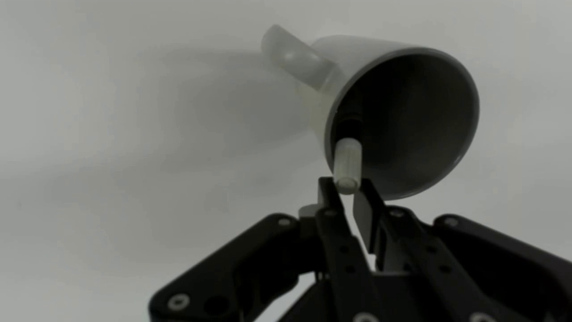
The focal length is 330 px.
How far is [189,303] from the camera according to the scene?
8.2 cm

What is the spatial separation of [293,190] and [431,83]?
17.1 centimetres

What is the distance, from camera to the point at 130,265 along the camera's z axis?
0.34 meters

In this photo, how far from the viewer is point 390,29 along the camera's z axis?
26.7cm

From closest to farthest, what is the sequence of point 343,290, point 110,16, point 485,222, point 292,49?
point 343,290, point 292,49, point 110,16, point 485,222

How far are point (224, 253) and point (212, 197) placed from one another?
0.22m

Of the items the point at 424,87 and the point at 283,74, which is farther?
the point at 283,74

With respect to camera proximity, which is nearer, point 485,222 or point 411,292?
point 411,292

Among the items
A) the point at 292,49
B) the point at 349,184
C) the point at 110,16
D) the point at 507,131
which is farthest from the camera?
the point at 507,131

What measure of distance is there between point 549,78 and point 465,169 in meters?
0.11

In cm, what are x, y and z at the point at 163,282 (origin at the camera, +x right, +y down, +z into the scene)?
(-13.5, 13.1, 35.8)

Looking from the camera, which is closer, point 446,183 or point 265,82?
point 265,82

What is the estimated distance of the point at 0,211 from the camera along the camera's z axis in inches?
11.38

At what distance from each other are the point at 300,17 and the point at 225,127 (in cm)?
10.8

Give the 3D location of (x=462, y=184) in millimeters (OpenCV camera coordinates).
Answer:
(191, 24, 359)

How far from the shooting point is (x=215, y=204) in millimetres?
321

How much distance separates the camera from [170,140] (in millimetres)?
283

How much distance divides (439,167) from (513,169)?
0.760 feet

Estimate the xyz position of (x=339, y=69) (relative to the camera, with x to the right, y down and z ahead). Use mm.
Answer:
(27, -48, 171)

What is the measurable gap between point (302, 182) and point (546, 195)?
297 mm

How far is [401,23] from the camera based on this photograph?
26.6cm

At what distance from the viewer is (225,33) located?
0.818ft

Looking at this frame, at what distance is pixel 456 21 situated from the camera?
273 millimetres
